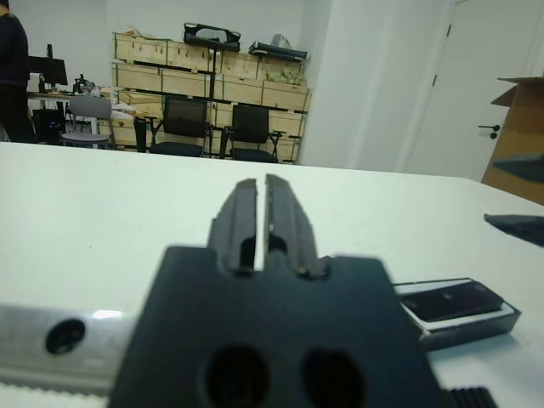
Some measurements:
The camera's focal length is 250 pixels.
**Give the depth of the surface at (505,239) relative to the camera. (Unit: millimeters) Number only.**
423

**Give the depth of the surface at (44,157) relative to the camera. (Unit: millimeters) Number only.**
489

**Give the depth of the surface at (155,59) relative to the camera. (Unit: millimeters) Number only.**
2933

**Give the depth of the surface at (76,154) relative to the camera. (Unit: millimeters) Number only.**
538

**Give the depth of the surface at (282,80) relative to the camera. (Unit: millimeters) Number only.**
3175

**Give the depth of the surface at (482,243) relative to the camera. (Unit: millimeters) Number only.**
392

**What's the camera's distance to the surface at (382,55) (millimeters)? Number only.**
2803

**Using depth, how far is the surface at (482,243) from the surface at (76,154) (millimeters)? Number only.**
781

